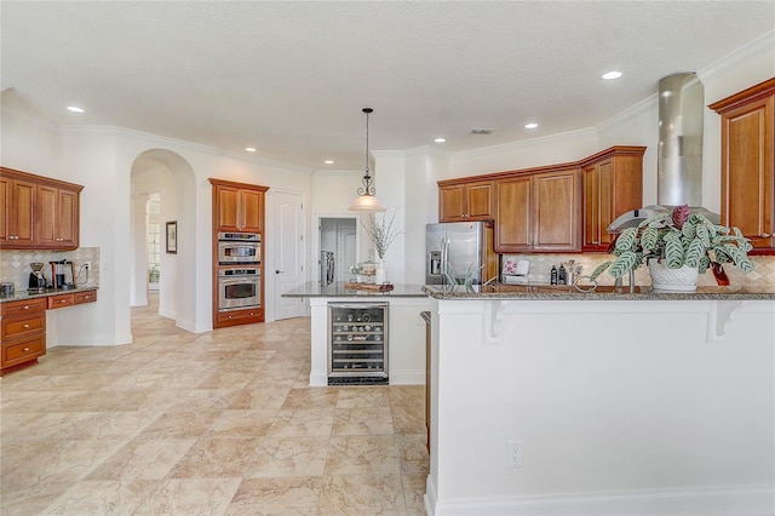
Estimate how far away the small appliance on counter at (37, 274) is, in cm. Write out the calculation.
Edge pixels: (37, 262), (37, 290)
True span ≈ 33.7 cm
Span in pixels = 290 − 262 = 28 px
Focal length ≈ 380 px
Depth = focal length × true span / span in pixels = 380 × 33.7 / 28 = 457.4 cm
